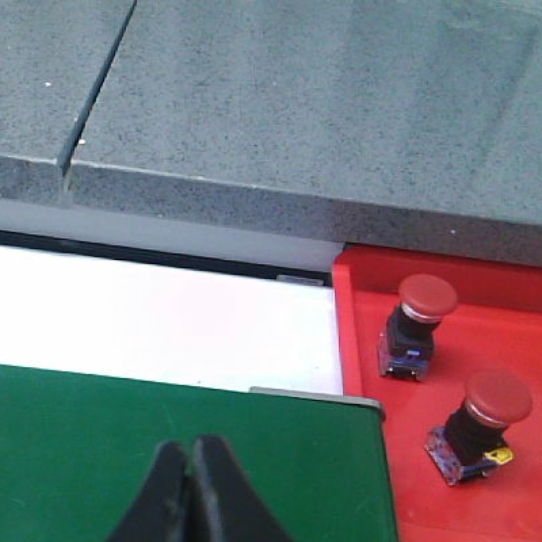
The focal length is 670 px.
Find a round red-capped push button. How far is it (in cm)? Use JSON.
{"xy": [497, 396], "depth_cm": 38.5}
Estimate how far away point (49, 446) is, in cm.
34.9
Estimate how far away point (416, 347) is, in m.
0.461
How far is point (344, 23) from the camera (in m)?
0.707
